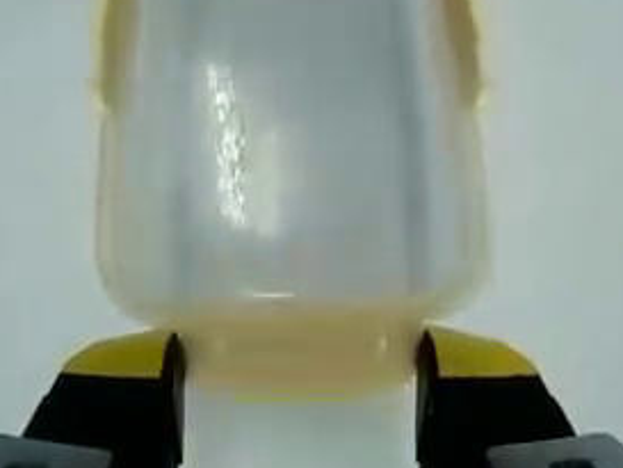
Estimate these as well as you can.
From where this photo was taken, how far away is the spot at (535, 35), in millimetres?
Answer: 224 millimetres or so.
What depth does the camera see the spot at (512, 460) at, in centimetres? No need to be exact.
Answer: Estimated at 6 centimetres.
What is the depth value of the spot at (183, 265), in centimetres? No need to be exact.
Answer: About 19 centimetres.
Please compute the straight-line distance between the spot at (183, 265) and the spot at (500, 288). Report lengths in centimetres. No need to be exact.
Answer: Best guess: 14 centimetres.
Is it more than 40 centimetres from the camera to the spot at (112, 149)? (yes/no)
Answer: No
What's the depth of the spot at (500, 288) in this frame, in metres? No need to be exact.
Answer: Estimated at 0.21 metres.
